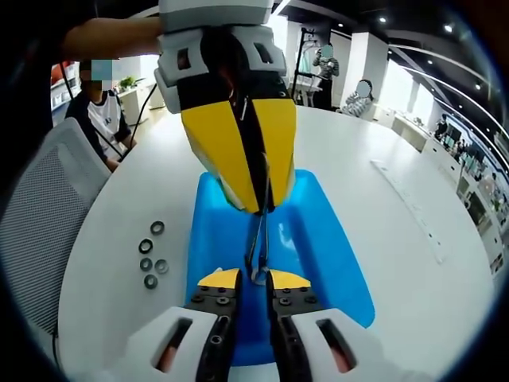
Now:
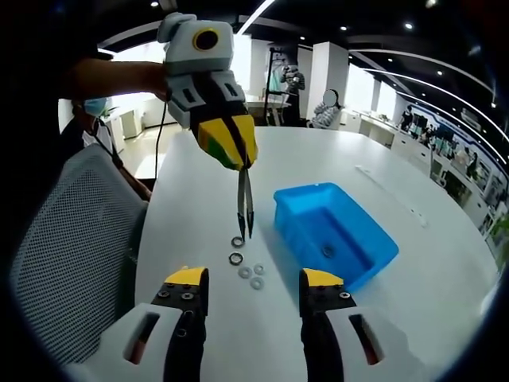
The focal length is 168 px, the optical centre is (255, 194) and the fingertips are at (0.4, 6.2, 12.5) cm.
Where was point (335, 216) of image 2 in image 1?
[302, 219]
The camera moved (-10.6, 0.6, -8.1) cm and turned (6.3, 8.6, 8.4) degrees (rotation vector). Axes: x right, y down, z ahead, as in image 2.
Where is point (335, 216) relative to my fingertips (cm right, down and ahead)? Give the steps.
In image 1: (302, 219)
Lens distortion: too large to triangulate
Depth ≈ 27.0 cm
Right of the camera ≈ 13.9 cm
Down from the camera ≈ 3.9 cm
From the fingertips = (right, down, depth) − fingertips = (13.9, 3.9, 27.0) − (0.4, 6.2, 12.5) = (13.5, -2.3, 14.5) cm
If I closed now, would that point be between the fingertips? no
